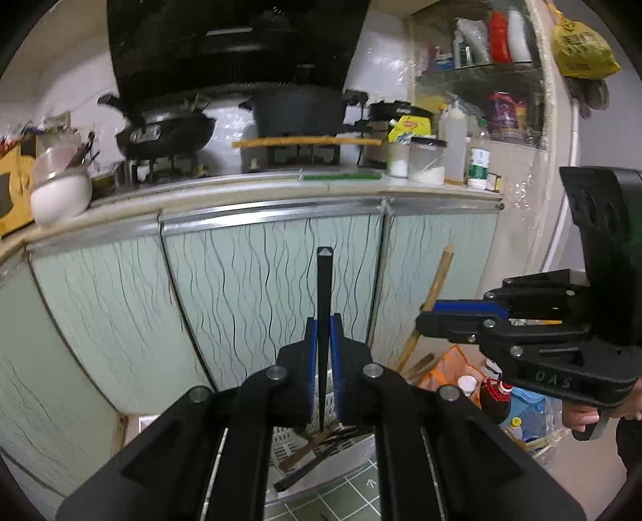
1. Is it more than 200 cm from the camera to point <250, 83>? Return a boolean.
false
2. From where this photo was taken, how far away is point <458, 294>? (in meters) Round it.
0.69 m
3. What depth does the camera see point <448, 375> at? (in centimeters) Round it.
67 cm
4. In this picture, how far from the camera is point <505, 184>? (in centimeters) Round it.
56 cm
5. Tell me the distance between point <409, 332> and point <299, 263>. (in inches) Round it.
16 in
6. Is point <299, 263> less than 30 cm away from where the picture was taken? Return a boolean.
false
